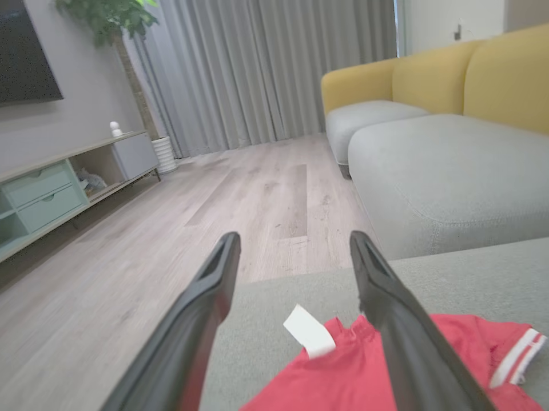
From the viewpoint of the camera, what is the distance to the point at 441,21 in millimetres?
2022

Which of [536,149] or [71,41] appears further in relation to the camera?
[71,41]

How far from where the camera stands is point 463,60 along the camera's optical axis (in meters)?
1.336

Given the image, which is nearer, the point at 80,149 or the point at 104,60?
the point at 80,149

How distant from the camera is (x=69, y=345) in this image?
930 millimetres

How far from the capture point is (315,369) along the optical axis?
0.216 meters

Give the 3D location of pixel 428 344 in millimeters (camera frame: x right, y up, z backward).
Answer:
(34, -31, -58)

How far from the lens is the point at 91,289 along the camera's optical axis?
1230mm

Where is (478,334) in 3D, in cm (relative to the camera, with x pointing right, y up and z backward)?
(16.9, -10.7, -21.3)

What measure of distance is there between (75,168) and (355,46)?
299.9 centimetres

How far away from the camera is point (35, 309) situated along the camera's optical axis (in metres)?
1.175

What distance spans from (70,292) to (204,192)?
1.127 meters

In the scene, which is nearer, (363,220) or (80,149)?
(363,220)

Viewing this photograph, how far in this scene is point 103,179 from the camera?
233.6 cm

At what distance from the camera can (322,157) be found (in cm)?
241.1

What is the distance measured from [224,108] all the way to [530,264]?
356.3 centimetres

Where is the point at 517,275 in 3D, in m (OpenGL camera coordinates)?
(0.284, -0.082, -0.299)

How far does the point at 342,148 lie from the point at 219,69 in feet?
7.584

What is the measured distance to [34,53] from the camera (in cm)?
197.0

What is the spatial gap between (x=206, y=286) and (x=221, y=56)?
12.158 ft

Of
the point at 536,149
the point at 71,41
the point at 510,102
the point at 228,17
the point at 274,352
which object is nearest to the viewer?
the point at 274,352

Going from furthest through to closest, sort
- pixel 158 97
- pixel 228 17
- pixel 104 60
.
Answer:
pixel 158 97
pixel 228 17
pixel 104 60

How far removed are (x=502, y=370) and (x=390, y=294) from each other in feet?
0.712
